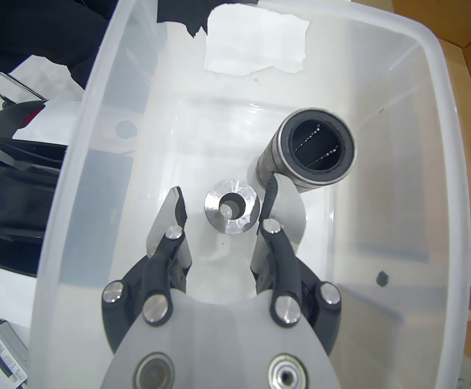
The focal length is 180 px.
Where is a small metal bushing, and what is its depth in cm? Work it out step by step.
Position in the image: (231, 203)
Edges: (232, 179), (232, 234)
Size in the image = 234 - 179 = 55 px
Actual size ≈ 3.7 cm
Depth = focal length × actual size / size in the image = 180 × 3.7 / 55 = 12.1 cm
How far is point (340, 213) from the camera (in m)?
0.17
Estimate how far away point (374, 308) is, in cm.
11.3
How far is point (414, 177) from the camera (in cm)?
9.8
